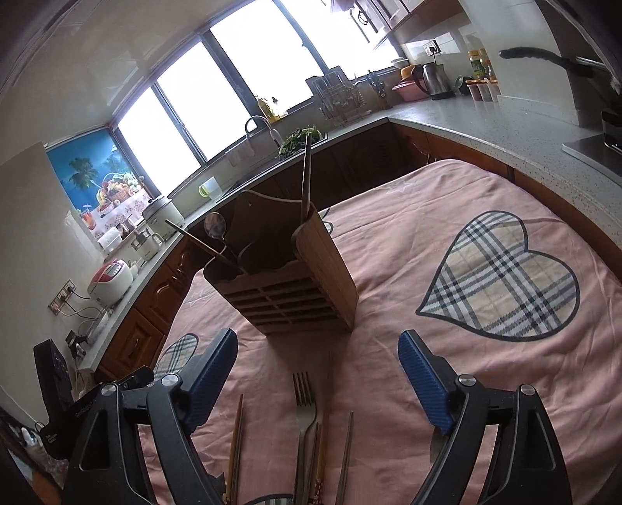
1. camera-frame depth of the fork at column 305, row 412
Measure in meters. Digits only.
0.22
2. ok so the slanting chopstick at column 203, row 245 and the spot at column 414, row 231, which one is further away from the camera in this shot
spot at column 414, row 231
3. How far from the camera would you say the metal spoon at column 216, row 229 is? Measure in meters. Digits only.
0.30
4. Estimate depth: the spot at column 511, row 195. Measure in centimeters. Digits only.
27
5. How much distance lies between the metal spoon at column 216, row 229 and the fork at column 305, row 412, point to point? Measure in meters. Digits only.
0.25
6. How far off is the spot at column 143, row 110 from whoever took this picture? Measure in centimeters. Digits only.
149
